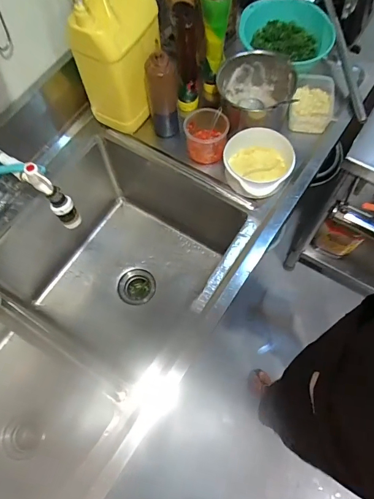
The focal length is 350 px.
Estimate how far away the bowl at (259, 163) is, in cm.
76.1
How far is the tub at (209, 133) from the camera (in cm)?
79.4
